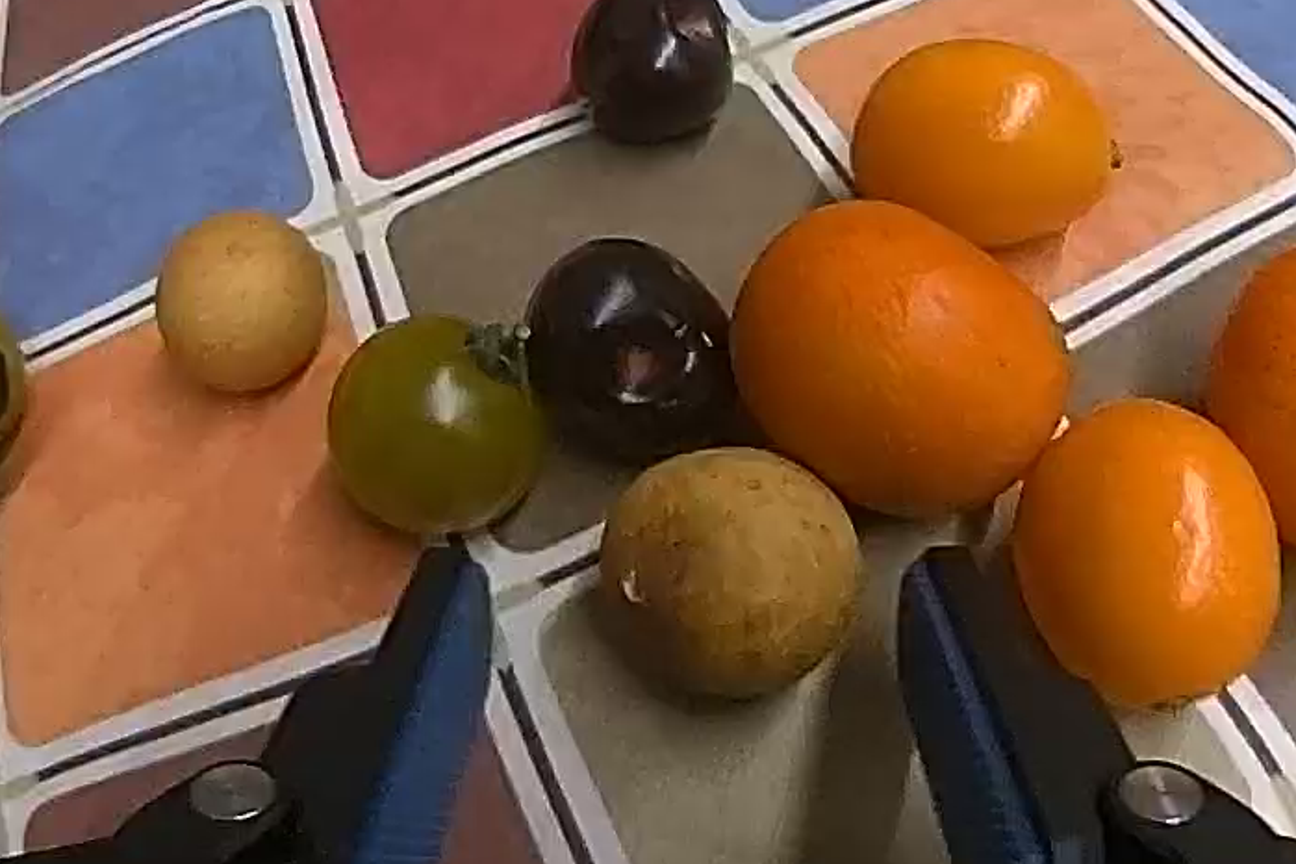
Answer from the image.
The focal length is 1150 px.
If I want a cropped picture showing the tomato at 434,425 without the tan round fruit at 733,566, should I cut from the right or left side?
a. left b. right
b. right

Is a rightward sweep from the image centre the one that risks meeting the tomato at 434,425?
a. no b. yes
a. no

